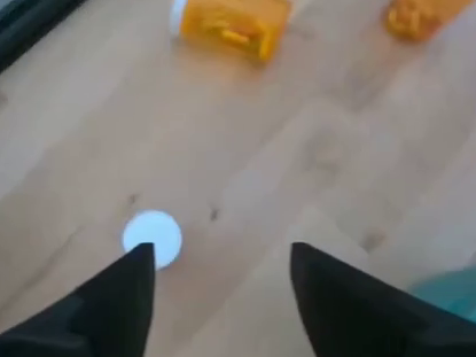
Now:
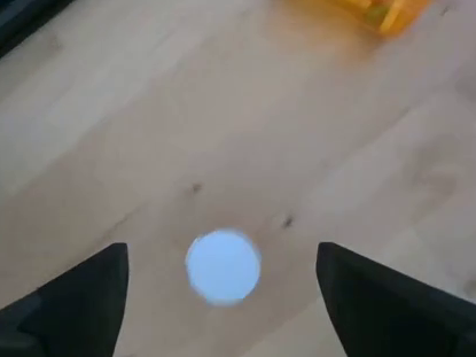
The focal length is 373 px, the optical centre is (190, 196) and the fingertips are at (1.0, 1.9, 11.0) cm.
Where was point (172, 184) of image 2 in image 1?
[112, 198]
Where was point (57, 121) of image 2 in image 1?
[7, 159]
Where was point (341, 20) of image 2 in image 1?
[230, 54]
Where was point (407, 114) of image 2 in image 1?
[292, 118]
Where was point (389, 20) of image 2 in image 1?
[263, 48]
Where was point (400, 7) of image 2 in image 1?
[269, 38]
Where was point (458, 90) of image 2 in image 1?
[326, 95]
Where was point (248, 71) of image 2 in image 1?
[162, 101]
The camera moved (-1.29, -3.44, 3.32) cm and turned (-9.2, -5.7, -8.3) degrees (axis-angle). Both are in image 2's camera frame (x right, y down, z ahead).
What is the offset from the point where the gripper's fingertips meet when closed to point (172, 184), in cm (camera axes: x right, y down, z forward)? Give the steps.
In image 1: (112, 198)
Lens distortion: small
With the camera's turn undone = (112, 198) rotated by (9.2, 5.7, 8.3) degrees = (154, 130)
Shift in y = 130 - 184 = -54 px
Pixels from centre = 130 - 196 = -66 px
Depth = (focal length * move down - pixels from centre * move ahead) / shift = (373 * (-3.44) - (-66) * 3.32) / (-54) = (-1283.12 - (-219.12)) / (-54) = -1064 / (-54) = 19.7 cm
Right of the camera = (x - centre x) * depth / focal length = (172 - 190) * 19.7 / 373 = -1.0 cm
Down from the camera = (y - centre y) * depth / focal length = (184 - 196) * 19.7 / 373 = -0.6 cm
Offset = (right, down, depth) - fingertips = (-1.0, -0.6, 19.7) - (1.0, 1.9, 11.0) = (-2.0, -2.5, 8.7) cm
Between the fingers? no
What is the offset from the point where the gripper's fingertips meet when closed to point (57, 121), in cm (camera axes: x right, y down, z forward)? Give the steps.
In image 1: (7, 159)
Lens distortion: small
With the camera's turn undone = (7, 159) rotated by (9.2, 5.7, 8.3) degrees = (57, 76)
Shift in y = 76 - 121 = -45 px
Pixels from centre = 76 - 196 = -120 px
Depth = (focal length * move down - pixels from centre * move ahead) / shift = (373 * (-3.44) - (-120) * 3.32) / (-45) = (-1283.12 - (-398.4)) / (-45) = -884.72 / (-45) = 19.7 cm
Right of the camera = (x - centre x) * depth / focal length = (57 - 190) * 19.7 / 373 = -7.0 cm
Down from the camera = (y - centre y) * depth / focal length = (121 - 196) * 19.7 / 373 = -4.0 cm
Offset = (right, down, depth) - fingertips = (-7.0, -4.0, 19.7) - (1.0, 1.9, 11.0) = (-8.0, -5.9, 8.7) cm
Between the fingers? no
